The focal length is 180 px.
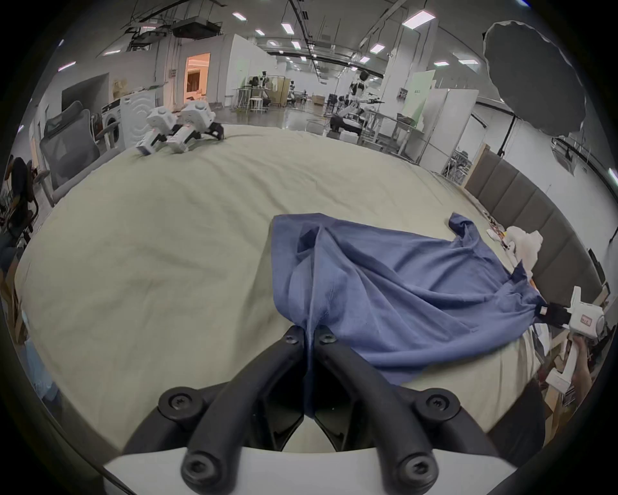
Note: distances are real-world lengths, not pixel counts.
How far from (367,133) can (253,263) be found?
4657 mm

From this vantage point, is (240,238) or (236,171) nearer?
(240,238)

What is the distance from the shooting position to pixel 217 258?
0.220 meters

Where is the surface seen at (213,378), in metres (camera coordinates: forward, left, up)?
(0.125, 0.089, -0.121)

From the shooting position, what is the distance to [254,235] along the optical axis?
261 millimetres

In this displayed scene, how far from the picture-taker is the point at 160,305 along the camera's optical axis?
0.510 ft

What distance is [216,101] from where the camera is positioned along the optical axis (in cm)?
452.5

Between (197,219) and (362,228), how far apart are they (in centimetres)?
26.7

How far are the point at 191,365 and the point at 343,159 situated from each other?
0.687 m

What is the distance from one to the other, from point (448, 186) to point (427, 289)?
0.924m

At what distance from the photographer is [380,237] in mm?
267

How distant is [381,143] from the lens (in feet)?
12.690

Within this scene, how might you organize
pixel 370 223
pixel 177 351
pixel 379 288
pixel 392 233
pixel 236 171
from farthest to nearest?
pixel 236 171 > pixel 370 223 > pixel 392 233 > pixel 379 288 > pixel 177 351

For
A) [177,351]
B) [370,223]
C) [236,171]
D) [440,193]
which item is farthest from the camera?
[440,193]

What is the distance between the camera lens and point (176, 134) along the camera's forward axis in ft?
1.392

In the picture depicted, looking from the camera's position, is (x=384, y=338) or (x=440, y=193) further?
(x=440, y=193)

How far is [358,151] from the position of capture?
751 mm

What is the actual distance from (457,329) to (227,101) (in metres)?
7.483

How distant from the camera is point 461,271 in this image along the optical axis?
264 millimetres

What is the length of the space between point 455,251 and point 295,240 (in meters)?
0.307

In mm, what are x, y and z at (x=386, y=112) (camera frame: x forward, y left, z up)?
(4197, -2307, 4086)

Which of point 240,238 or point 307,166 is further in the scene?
point 307,166

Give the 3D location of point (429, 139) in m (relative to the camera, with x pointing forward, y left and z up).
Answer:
(2.504, -2.219, 2.012)
